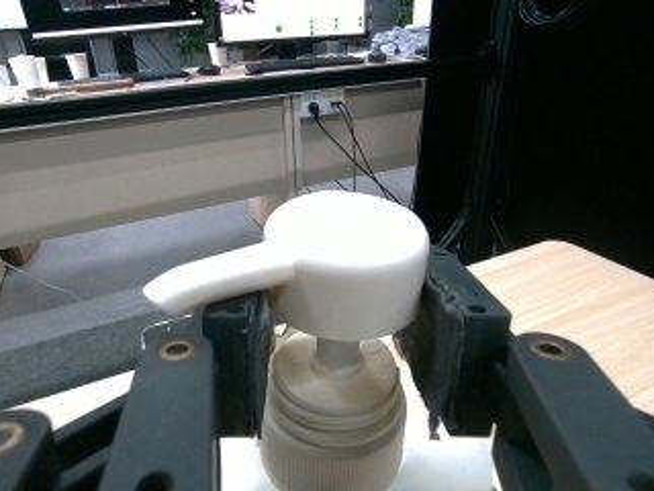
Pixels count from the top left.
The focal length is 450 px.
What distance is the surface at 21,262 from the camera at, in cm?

The surface at 21,262 sits about 190 centimetres away.

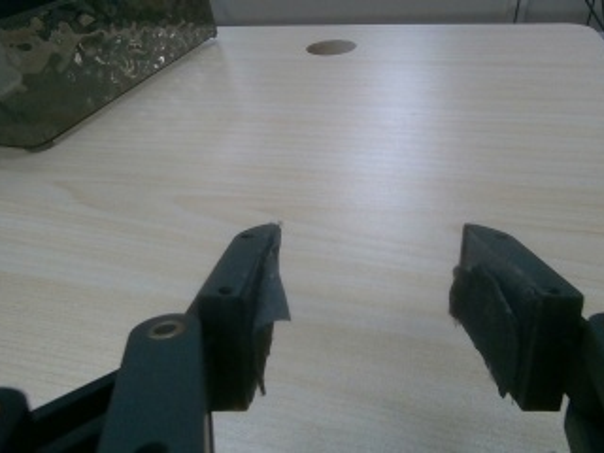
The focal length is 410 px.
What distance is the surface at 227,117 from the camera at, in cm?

The surface at 227,117 sits about 38 centimetres away.

